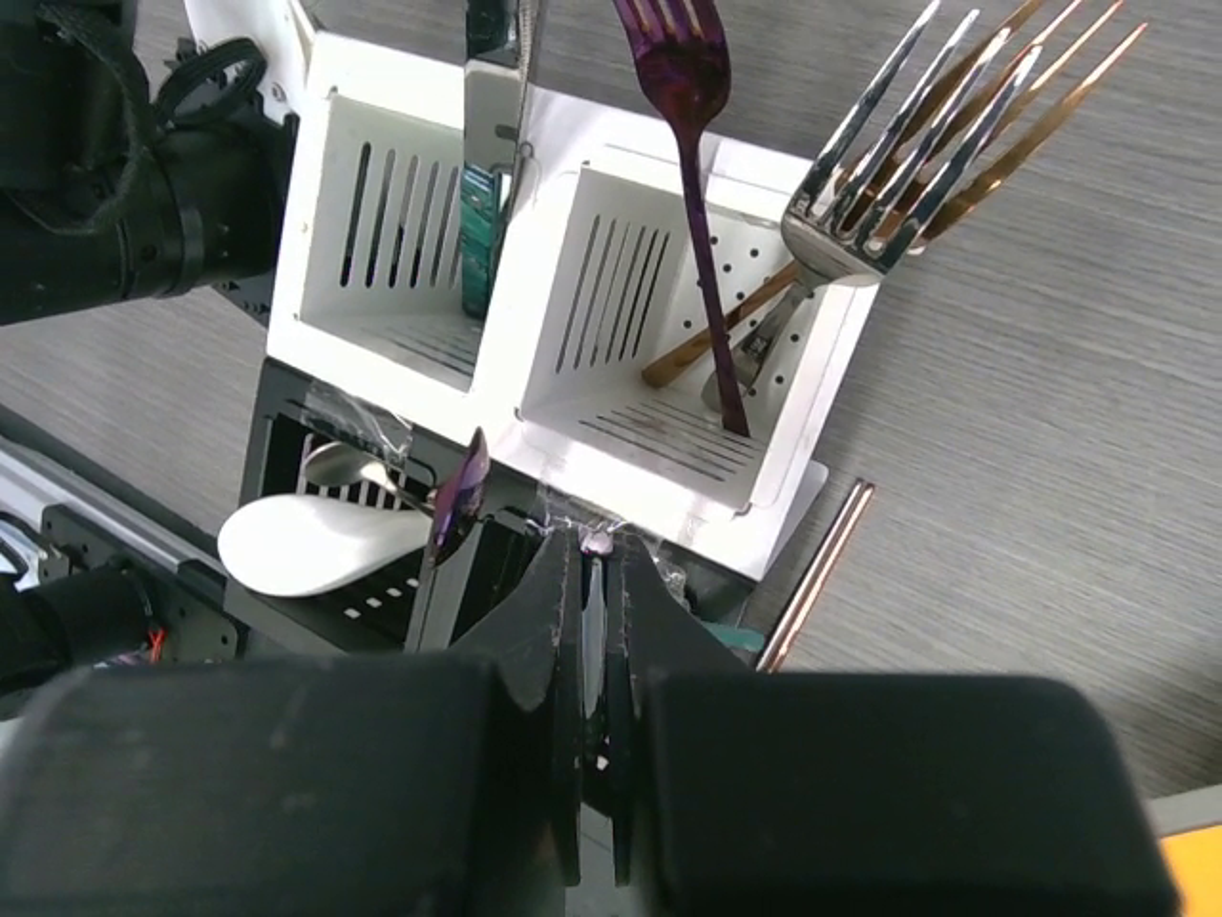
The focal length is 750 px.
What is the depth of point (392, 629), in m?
0.283
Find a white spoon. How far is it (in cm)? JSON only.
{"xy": [291, 545], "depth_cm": 27.5}
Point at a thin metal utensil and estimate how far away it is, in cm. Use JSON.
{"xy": [676, 37], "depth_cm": 16.4}
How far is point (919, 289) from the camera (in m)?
0.292
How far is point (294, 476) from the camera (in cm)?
28.1
